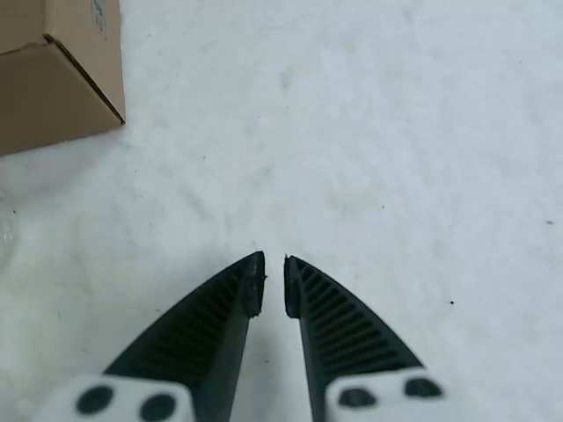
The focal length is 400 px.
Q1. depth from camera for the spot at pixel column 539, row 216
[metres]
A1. 0.160 metres.

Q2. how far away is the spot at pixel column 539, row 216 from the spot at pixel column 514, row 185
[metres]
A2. 0.015 metres.

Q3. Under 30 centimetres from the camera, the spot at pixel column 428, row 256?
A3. Yes.

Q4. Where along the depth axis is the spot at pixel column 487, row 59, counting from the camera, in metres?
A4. 0.186 metres.

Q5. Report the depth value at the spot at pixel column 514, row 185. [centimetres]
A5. 16.5 centimetres.

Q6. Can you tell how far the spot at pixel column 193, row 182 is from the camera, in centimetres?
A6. 17.6 centimetres.

